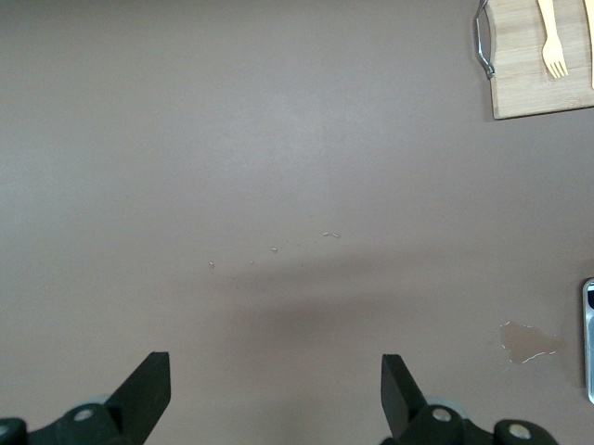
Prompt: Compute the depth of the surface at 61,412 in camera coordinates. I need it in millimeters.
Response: Somewhere near 608 millimeters.

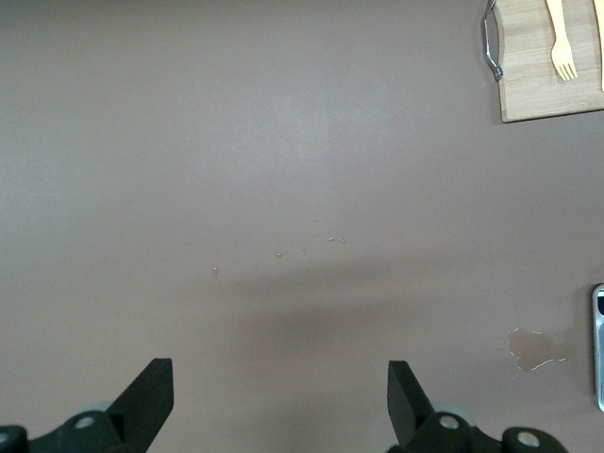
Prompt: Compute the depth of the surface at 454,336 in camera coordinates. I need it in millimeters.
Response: Somewhere near 567 millimeters.

